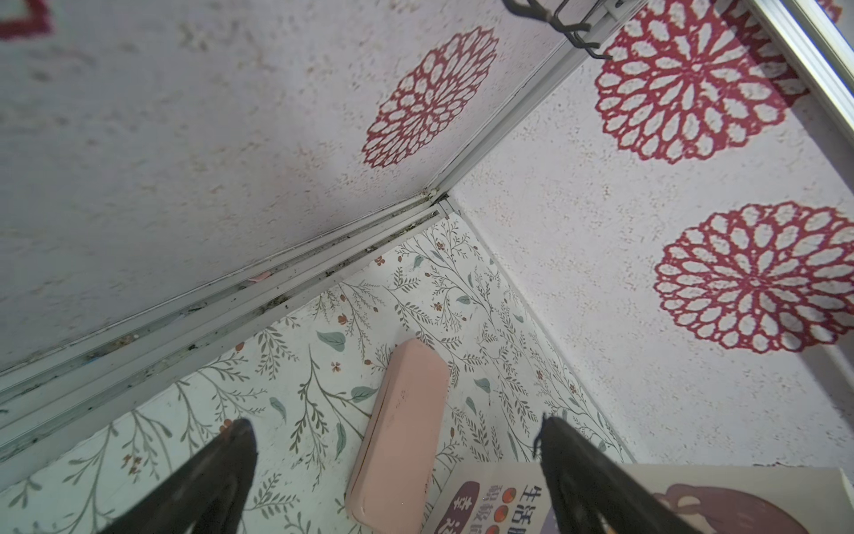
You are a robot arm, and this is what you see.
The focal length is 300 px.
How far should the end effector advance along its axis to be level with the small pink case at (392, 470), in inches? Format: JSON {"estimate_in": 3.9}
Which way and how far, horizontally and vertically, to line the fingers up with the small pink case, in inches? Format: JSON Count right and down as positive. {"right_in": -0.2, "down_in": 7.2}
